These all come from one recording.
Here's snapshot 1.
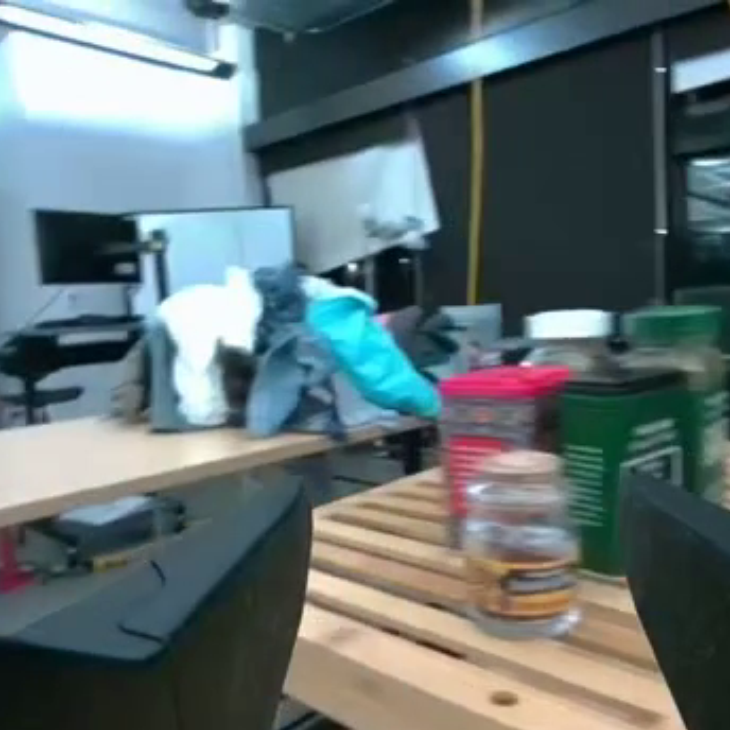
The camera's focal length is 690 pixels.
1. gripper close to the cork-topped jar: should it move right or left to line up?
right
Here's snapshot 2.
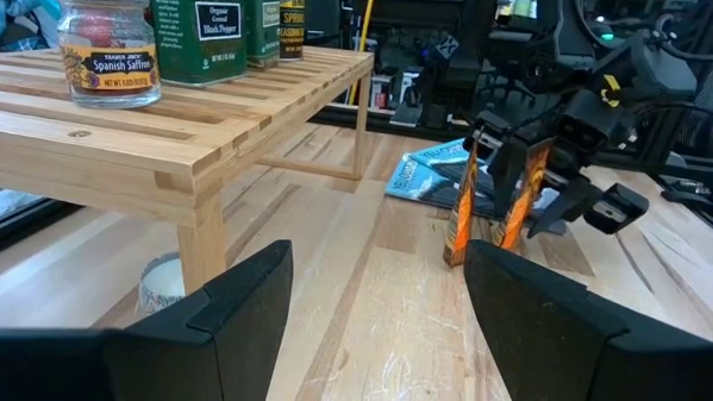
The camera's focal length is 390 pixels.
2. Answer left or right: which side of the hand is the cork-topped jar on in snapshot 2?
left
